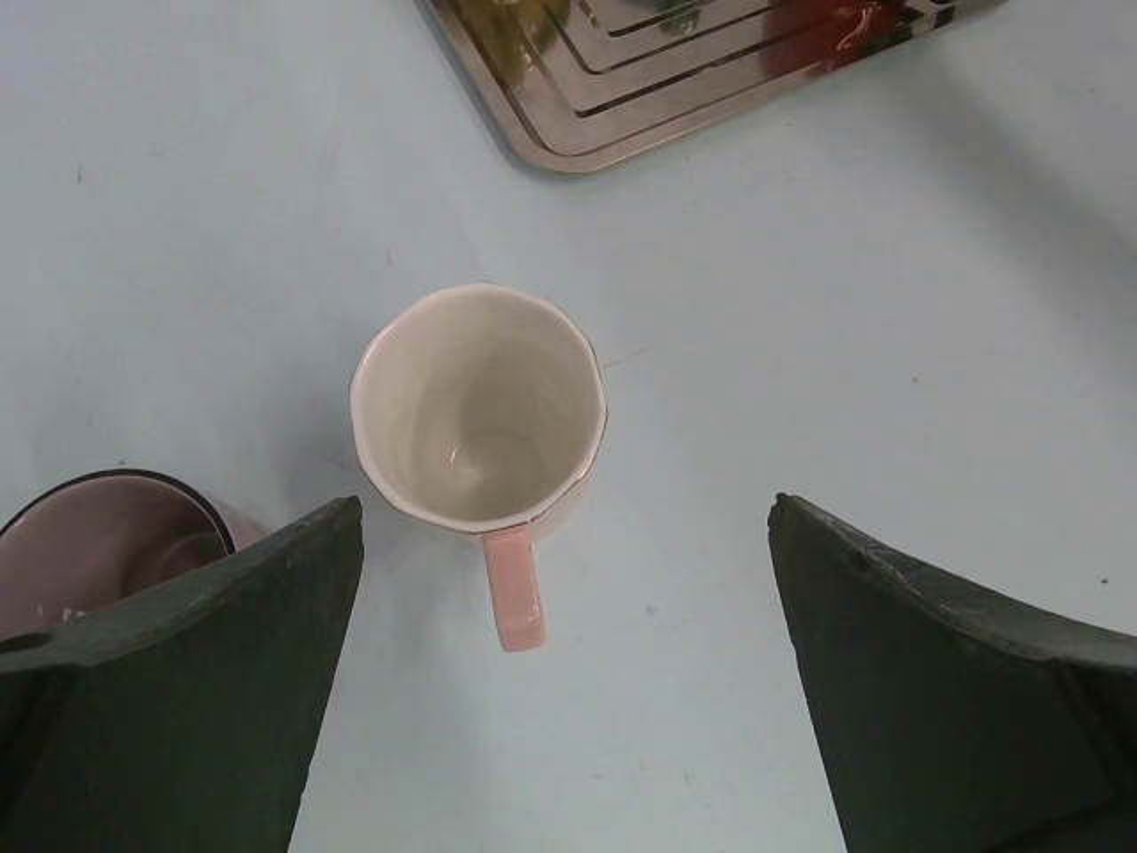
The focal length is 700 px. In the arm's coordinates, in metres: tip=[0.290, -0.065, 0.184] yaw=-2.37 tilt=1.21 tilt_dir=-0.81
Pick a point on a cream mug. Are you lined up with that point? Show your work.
Cream mug: pixel (480, 409)
Spot straight below the gripper: (564, 597)
Offset right in the picture ≈ -0.038 m
Offset up in the picture ≈ 0.079 m
Picture right, in the arm's axes = (cos(yaw), sin(yaw)) = (cos(-2.37), sin(-2.37)) = (-0.717, -0.697)
Picture up, in the arm's axes = (-sin(yaw), cos(yaw)) = (0.697, -0.717)
Move = offset right × picture right + offset up × picture up = -0.038 × (-0.717, -0.697) + 0.079 × (0.697, -0.717) = (0.082, -0.030) m
Target = tip + move = (0.290, -0.065) + (0.082, -0.030) = (0.372, -0.095) m
Distance to move = √(0.082² + (-0.030)²) = 0.087 m
Lined up (within 0.02 m)? 0.087 ≥ 0.02, so no
